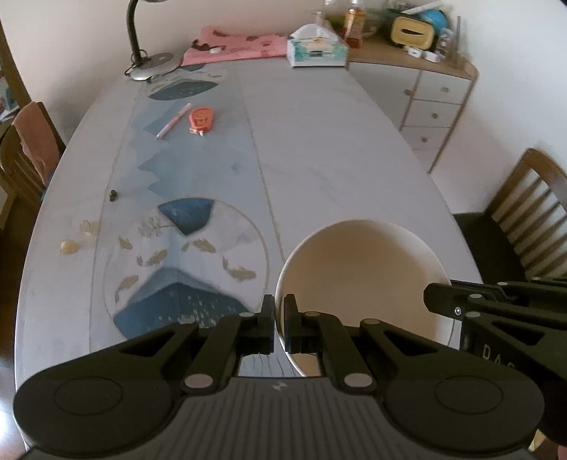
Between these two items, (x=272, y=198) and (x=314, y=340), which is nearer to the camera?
(x=314, y=340)

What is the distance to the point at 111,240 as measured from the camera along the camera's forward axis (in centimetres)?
38.0

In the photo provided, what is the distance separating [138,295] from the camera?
334 mm

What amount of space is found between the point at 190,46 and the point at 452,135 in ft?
3.98

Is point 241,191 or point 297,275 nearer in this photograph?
point 297,275

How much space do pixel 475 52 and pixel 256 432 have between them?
51.86 inches

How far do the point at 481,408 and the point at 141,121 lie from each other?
711 millimetres

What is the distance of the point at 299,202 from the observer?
1.395 feet

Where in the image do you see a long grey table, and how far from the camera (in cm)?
(318, 147), 49.7 cm

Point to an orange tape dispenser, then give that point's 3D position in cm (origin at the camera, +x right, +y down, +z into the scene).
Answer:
(201, 120), at (-17.2, -23.2, 52.1)

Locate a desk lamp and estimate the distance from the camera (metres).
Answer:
(151, 63), 0.696 metres

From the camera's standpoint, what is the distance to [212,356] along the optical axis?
6.9 cm

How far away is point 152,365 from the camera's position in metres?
0.06

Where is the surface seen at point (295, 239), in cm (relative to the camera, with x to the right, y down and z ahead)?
(1.7, 1.3, 39.0)

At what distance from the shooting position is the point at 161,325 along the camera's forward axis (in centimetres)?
31.5

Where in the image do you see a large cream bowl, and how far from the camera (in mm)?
(362,270), 185 mm

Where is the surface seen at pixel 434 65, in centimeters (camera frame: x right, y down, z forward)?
(58.2, -63.6, 78.3)

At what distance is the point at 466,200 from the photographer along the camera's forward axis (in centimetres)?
106.9

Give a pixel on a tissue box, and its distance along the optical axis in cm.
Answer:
(316,51), 65.1 cm

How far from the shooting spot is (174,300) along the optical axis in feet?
1.10

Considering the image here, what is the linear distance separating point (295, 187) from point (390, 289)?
0.954ft

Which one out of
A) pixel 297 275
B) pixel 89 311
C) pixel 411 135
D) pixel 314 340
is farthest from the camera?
pixel 411 135

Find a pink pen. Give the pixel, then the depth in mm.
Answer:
(174,121), 534 mm
